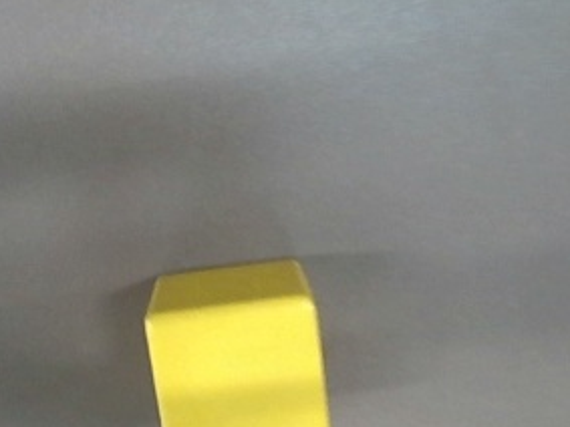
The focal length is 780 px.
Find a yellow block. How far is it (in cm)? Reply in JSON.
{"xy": [232, 333], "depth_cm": 22.8}
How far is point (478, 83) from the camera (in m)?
0.259
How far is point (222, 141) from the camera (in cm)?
26.4
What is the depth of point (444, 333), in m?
0.279
